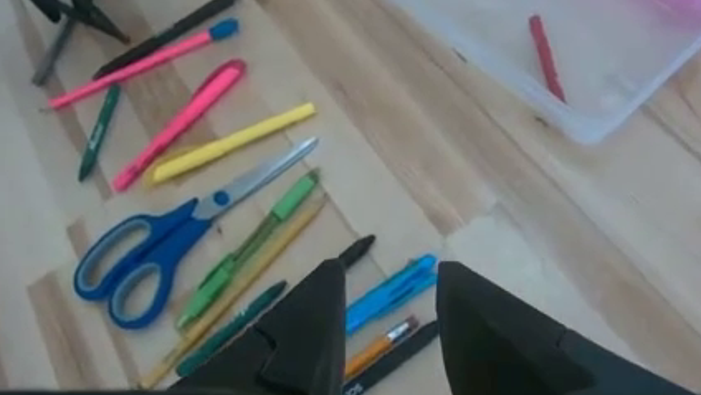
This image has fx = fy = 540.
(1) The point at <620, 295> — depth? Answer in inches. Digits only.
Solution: 12.4
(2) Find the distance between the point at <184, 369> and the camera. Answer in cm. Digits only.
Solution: 34.0
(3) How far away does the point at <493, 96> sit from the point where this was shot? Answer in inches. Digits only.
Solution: 14.9
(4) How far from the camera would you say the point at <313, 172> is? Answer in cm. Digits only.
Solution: 37.8
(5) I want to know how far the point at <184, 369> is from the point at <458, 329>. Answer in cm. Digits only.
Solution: 29.1
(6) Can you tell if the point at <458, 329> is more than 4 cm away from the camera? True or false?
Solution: True.
